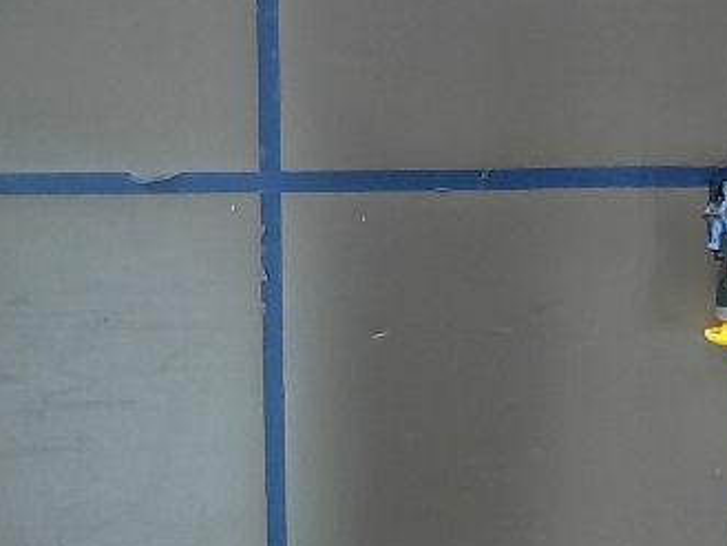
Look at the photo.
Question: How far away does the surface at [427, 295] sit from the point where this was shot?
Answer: Looks like 491 mm.

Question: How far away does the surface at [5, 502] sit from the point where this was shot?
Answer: Looks like 499 mm.

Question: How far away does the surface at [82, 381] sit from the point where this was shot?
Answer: Looks like 492 mm.

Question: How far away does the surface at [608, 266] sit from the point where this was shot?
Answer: Looks like 492 mm.

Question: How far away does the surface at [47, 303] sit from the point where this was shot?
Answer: Looks like 486 mm.

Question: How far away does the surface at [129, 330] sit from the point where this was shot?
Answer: Looks like 489 mm.

